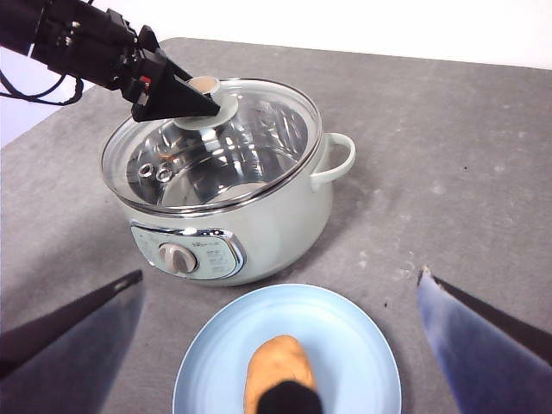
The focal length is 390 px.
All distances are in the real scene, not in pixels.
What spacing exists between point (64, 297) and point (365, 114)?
1.668 ft

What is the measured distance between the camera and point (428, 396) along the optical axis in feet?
1.119

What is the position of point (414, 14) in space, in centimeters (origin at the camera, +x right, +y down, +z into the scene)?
(23.0, -33.5, 68.4)

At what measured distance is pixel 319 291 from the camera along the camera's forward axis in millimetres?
404

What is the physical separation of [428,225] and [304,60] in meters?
0.487

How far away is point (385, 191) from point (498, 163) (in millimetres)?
155

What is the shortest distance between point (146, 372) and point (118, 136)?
0.865 ft

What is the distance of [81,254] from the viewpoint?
0.524 m

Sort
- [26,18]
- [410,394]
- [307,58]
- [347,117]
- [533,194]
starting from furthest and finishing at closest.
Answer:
[307,58] → [347,117] → [533,194] → [410,394] → [26,18]

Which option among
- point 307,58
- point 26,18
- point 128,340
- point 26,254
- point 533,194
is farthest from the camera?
point 307,58

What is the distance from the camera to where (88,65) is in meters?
0.337

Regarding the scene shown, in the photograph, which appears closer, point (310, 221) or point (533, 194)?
point (310, 221)

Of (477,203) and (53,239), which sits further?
(53,239)

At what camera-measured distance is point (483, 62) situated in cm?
68.8

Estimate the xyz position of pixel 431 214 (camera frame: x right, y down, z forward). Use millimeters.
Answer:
(182, 11, 478)

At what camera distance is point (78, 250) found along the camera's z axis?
1.734ft

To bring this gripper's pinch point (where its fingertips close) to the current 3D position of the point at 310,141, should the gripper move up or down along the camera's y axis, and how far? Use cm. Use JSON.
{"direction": "up", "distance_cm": 9.2}

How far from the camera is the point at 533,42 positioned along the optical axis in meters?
0.623

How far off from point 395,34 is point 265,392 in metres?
0.666

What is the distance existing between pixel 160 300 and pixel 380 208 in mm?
291

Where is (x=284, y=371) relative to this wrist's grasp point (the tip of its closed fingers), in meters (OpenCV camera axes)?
(0.001, 0.108, 0.182)

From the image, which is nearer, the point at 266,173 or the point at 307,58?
the point at 266,173

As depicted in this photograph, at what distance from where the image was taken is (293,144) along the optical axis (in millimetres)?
472

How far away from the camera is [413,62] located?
0.730m

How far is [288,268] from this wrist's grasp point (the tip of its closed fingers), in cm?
32.6

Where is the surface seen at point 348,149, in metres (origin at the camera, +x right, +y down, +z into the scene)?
(0.069, -0.058, 0.404)

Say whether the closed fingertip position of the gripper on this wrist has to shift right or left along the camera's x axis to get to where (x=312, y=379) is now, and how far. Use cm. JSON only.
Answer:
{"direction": "right", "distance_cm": 2.5}
